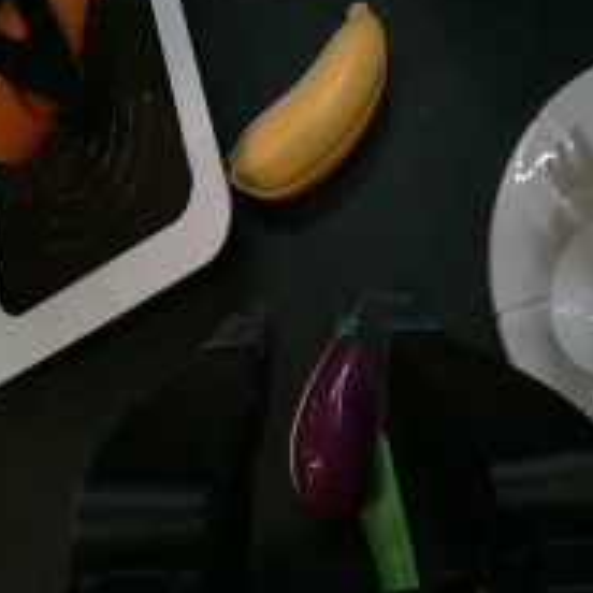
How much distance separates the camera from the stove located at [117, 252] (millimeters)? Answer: Approximately 257 mm.
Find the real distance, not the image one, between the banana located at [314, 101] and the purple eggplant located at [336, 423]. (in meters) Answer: approx 0.111 m
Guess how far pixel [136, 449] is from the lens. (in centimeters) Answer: Roughly 6.3 cm from the viewpoint.
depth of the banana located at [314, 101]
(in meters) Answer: Somewhere near 0.235 m.
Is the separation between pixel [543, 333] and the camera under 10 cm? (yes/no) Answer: no
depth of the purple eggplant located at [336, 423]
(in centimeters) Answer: I'd say 21.1 cm.
